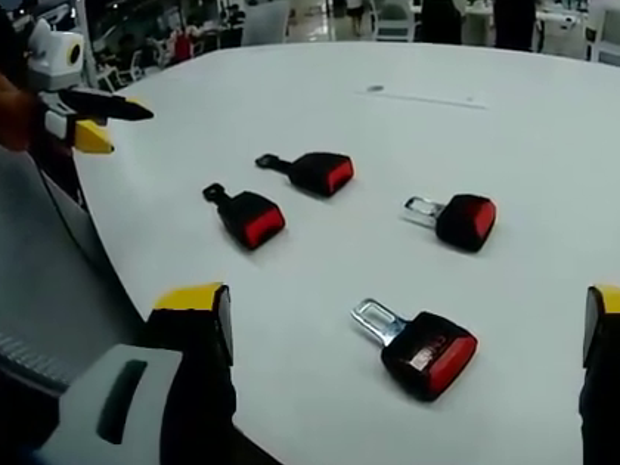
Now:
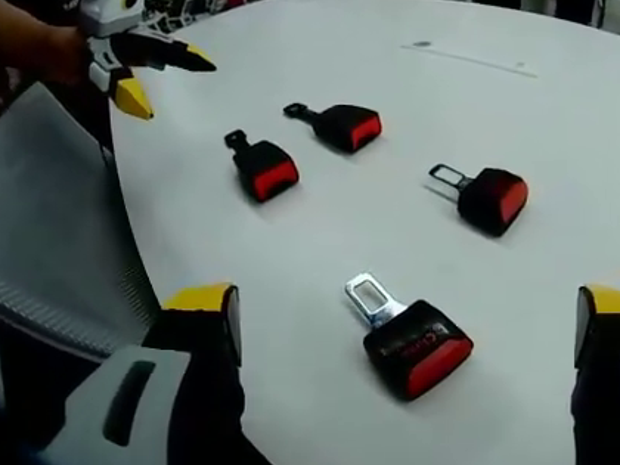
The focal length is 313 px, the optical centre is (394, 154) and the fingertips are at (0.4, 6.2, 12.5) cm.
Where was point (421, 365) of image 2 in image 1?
[437, 365]
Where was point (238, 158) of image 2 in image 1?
[222, 210]
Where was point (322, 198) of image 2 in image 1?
[309, 240]
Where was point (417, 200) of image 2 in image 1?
[397, 231]
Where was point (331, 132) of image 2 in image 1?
[307, 178]
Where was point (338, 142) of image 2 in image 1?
[315, 187]
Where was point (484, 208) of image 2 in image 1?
[461, 230]
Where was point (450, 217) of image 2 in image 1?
[430, 241]
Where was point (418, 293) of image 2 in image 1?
[418, 307]
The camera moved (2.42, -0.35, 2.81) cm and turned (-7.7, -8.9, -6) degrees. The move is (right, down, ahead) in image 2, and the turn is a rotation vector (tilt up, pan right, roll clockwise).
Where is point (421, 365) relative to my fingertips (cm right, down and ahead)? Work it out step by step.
Match in image 1: (437, 365)
Lens distortion: too large to triangulate
Depth ≈ 13.3 cm
Right of the camera ≈ 1.4 cm
Down from the camera ≈ 10.8 cm
Offset = (right, down, depth) - fingertips = (1.4, 10.8, 13.3) - (0.4, 6.2, 12.5) = (1.0, 4.6, 0.8) cm
If I closed now, would that point be between the fingertips? no
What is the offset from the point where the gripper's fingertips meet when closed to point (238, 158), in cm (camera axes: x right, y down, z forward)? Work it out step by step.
Match in image 1: (222, 210)
Lens distortion: too large to triangulate
Depth ≈ 29.6 cm
Right of the camera ≈ -16.2 cm
Down from the camera ≈ 0.5 cm
Offset = (right, down, depth) - fingertips = (-16.2, 0.5, 29.6) - (0.4, 6.2, 12.5) = (-16.6, -5.7, 17.1) cm
If I closed now, would that point be between the fingertips? no
